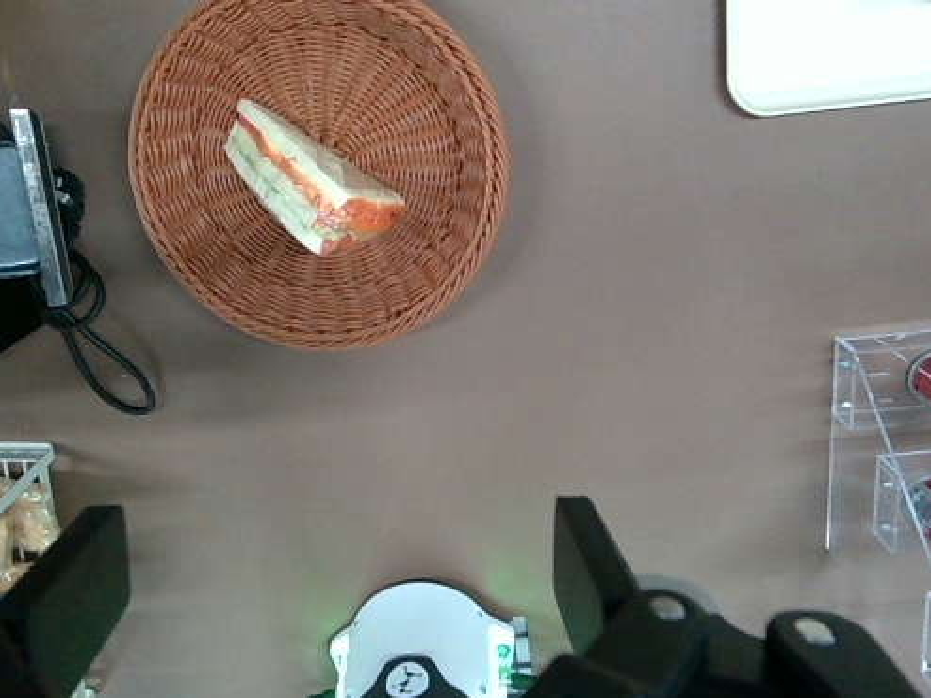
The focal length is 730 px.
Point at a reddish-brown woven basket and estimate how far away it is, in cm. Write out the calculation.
Position in the image: (330, 48)
Opposite edges: (129, 158), (506, 158)
Apparent size = 506 − 129 = 377 px
True size ≈ 29.1 cm
Distance = focal length × true size ÷ apparent size = 730 × 29.1 ÷ 377 = 56.3 cm
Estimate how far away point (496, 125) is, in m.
0.547
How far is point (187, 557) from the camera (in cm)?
73.6
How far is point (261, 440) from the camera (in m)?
0.696
